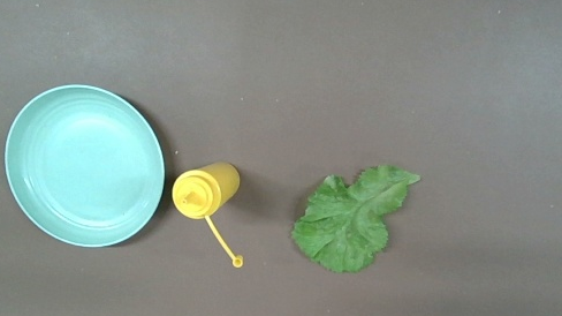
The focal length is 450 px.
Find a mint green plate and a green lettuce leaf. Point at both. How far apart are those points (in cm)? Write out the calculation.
Mint green plate: pixel (83, 151), depth ~ 55.9 cm
Green lettuce leaf: pixel (341, 232), depth ~ 56.5 cm
Difference across the image ~ 34.1 cm
Depth difference = 56.5 - 55.9 = 0.6 cm
Distance = sqrt(difference across the image**2 + depth difference**2) = sqrt(34.1**2 + 0.6**2) = 34.1 cm
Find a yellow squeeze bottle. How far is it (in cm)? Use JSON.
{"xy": [200, 190], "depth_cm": 41.6}
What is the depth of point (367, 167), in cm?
55.7
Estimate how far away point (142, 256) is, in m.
0.59
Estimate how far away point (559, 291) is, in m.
0.58
